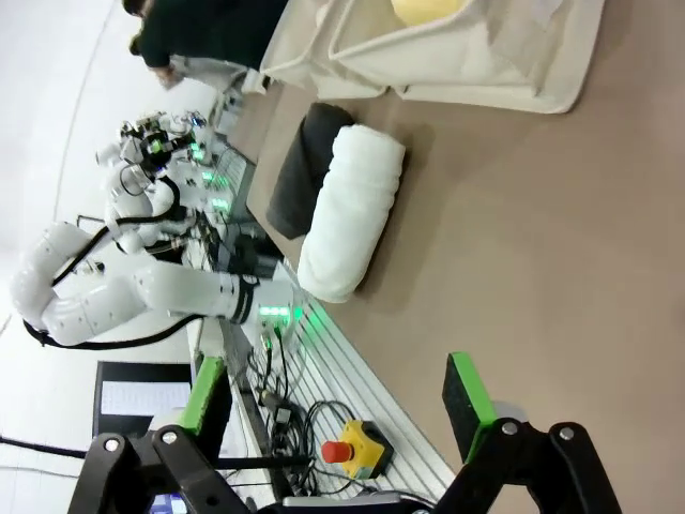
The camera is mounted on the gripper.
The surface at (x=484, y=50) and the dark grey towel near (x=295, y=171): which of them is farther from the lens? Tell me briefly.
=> The dark grey towel near (x=295, y=171) lies farther out.
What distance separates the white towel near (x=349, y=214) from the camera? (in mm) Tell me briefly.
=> I'd say 431 millimeters.
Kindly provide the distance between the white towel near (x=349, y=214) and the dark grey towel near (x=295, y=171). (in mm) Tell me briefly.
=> Just about 181 millimeters.
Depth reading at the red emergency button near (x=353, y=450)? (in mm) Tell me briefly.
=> The camera is 579 millimeters from the red emergency button near (x=353, y=450).
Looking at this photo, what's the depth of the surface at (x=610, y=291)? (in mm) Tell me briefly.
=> I'd estimate 223 millimeters.
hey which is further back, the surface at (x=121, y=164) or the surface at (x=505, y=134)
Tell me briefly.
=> I think the surface at (x=121, y=164).
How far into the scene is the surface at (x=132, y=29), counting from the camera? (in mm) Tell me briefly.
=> Roughly 3800 millimeters from the viewpoint.
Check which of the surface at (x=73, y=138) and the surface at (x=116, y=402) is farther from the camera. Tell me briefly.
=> The farther one is the surface at (x=73, y=138).
